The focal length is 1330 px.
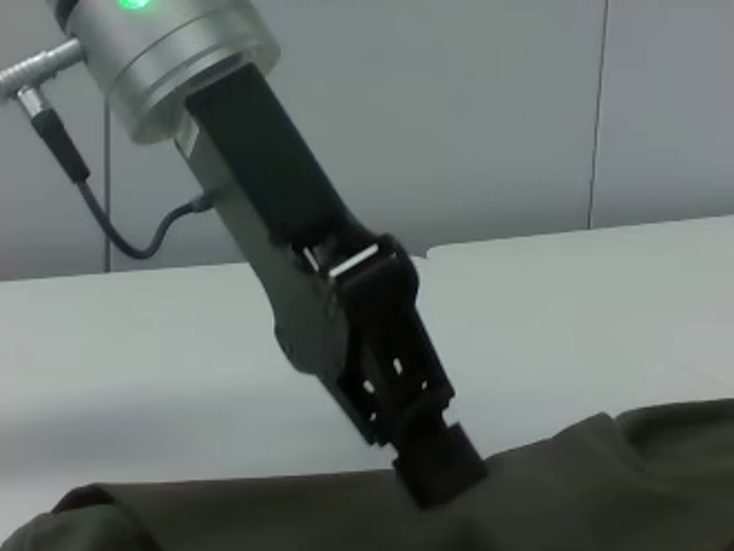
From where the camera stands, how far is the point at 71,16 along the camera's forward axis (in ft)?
1.51

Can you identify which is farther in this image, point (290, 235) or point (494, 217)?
point (494, 217)

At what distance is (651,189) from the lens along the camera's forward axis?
3.557ft

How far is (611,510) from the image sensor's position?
1.667 feet

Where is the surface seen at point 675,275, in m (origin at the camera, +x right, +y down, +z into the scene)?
(0.202, -0.001, 0.896)

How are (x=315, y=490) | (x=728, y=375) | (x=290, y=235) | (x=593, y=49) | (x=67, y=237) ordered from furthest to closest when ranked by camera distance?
(x=593, y=49) > (x=67, y=237) > (x=728, y=375) > (x=315, y=490) > (x=290, y=235)

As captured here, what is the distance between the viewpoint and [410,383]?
0.44m

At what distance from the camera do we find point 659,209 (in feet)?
3.59

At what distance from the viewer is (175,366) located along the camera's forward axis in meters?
0.68

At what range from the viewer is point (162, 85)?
448 millimetres

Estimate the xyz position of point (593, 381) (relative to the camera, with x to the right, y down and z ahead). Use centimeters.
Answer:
(11.2, 5.2, 67.9)

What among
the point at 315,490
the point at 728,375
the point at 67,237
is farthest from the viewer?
the point at 67,237

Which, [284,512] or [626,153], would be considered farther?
[626,153]

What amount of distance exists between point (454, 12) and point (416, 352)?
1.875 feet

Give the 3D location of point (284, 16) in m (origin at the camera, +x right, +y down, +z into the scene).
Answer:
(-0.057, -0.179, 0.915)

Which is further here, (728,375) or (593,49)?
(593,49)

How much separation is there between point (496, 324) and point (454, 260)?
152 mm

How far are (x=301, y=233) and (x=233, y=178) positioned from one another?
1.16 inches

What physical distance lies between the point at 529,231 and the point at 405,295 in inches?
24.49

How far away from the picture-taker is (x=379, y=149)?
0.97 m

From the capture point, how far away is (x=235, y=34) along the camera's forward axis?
45.7 centimetres

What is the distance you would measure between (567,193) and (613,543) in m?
0.59

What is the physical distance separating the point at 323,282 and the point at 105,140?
0.49 metres
